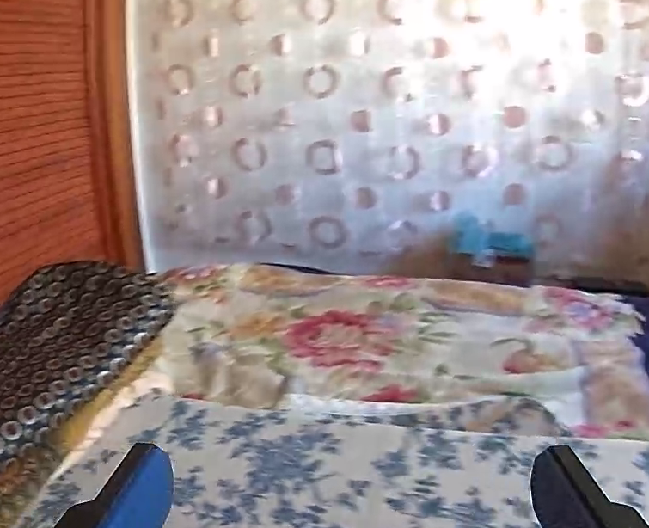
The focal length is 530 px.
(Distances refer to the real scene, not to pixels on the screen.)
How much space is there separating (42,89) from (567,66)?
1.73m

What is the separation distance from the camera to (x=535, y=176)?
1.92 metres

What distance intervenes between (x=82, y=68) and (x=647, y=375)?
1501mm

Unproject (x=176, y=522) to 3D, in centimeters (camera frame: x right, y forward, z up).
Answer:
(-11.2, 34.8, -18.7)

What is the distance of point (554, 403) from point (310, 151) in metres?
1.47

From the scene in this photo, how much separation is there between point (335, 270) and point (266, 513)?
1.86 m

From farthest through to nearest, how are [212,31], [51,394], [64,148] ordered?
1. [212,31]
2. [64,148]
3. [51,394]

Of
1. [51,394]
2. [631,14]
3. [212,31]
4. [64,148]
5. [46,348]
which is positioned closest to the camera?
[51,394]

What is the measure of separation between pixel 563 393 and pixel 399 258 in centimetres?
125.5

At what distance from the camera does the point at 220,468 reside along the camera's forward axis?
16.05 inches

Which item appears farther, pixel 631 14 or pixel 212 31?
pixel 212 31

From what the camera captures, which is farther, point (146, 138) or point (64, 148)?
point (146, 138)

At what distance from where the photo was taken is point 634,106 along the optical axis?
1.72m

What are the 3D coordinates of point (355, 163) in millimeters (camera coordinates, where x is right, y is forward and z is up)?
(119, 2066, 394)

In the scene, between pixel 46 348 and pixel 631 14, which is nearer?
pixel 46 348

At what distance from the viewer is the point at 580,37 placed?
170.6cm

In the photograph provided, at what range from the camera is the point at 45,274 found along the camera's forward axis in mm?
516

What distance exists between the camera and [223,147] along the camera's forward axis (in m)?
2.17

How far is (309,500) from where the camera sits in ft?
1.21

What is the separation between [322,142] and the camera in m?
2.07

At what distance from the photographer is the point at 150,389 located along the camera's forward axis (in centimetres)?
51.5

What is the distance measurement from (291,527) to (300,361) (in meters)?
0.74

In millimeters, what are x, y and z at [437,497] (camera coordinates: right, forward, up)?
(83, 364, -174)
